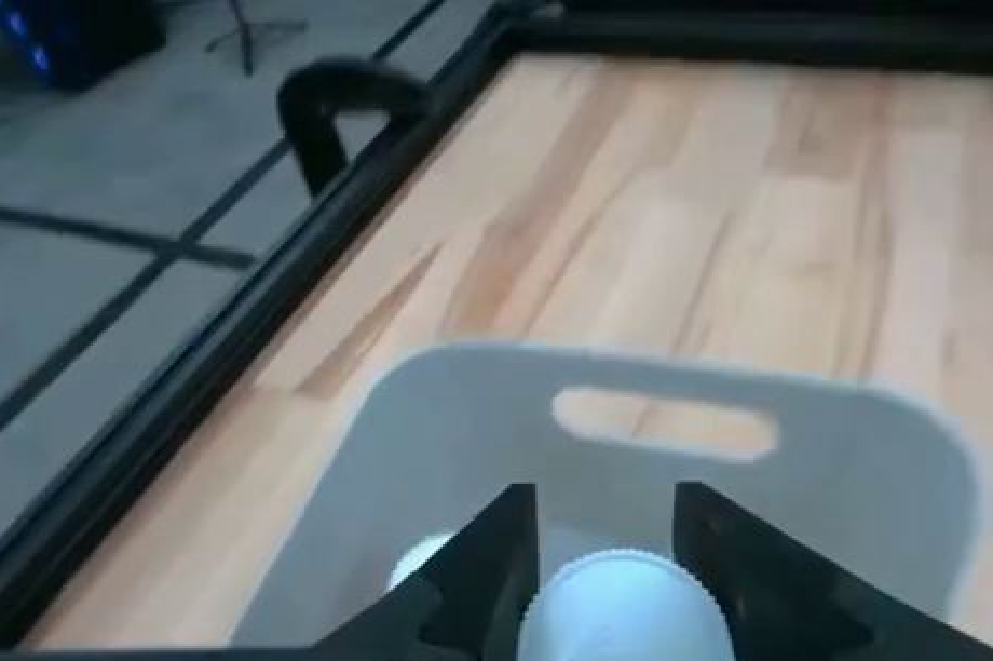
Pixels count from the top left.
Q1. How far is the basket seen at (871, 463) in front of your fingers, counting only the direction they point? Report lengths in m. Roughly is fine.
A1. 0.06

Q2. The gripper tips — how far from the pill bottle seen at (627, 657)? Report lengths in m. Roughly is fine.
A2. 0.03

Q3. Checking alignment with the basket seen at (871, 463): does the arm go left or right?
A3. right

